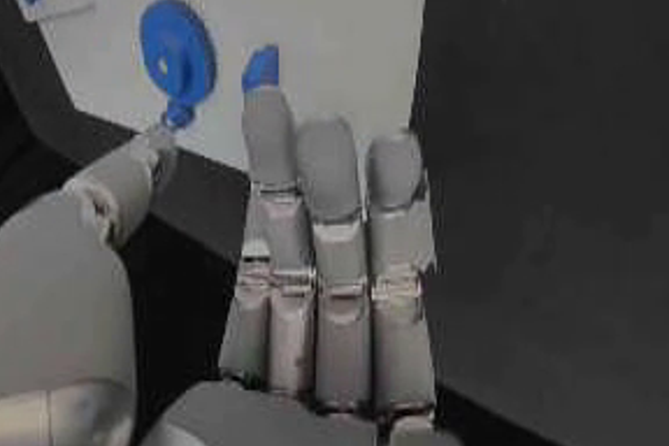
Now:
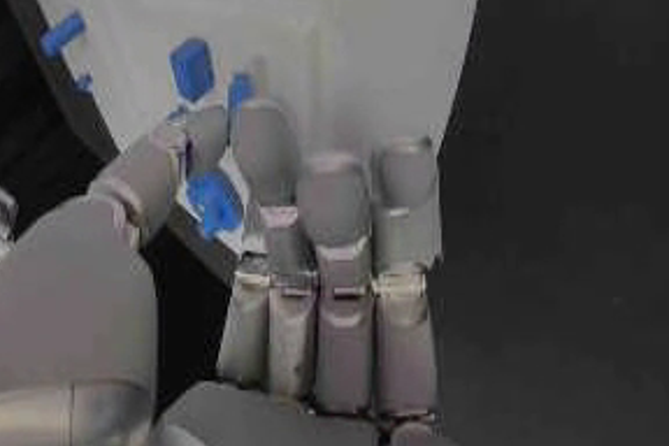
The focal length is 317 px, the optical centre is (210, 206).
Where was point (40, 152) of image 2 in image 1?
[7, 183]
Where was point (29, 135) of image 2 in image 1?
out of view
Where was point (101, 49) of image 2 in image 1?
out of view
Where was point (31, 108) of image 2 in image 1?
out of view
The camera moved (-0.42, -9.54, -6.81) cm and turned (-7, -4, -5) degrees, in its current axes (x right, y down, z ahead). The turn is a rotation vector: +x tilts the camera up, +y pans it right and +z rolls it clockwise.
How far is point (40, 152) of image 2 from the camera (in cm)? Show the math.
In image 1: (7, 183)
Lens distortion: too large to triangulate
Depth by eye ≈ 122.0 cm
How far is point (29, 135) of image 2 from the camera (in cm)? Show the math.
In image 1: out of view, so can't triangulate
Depth by eye ≈ 126.3 cm
